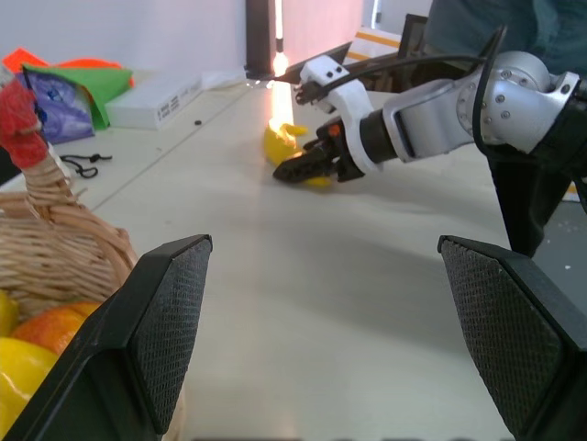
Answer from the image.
Straight-line distance, pixel (492, 383) to the banana at pixel (283, 147) in cm? 35.2 cm.
When you look at this photo, can you tell me which of the two, pixel (524, 151) or the banana at pixel (283, 147), is positioned farther away from the camera that took it? The banana at pixel (283, 147).
Depth estimate for pixel (501, 78), please. (Unit: cm) 25.2 cm.
camera distance: pixel (567, 103) less than pixel (119, 121)? Write 1 for yes and 0 for no. 1
Which is closer to the camera if you compare pixel (501, 229) and pixel (492, 383)? Pixel (492, 383).
From the camera, how far is pixel (91, 220) in cm? 17.7 cm.
